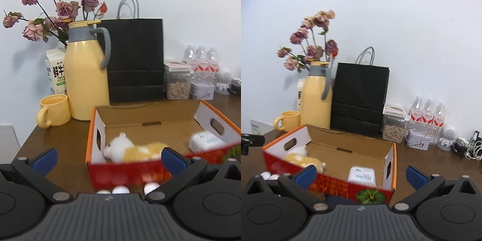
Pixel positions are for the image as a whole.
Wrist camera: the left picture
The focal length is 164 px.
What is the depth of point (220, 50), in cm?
65.9
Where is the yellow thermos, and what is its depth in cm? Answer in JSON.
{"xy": [86, 80], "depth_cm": 48.1}
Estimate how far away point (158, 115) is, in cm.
46.5
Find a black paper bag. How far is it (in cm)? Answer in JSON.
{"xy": [136, 61], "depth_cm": 60.1}
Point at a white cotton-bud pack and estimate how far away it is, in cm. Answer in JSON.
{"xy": [206, 140], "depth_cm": 30.7}
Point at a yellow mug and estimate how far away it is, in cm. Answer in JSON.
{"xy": [55, 110], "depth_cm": 48.9}
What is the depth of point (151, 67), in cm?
60.3
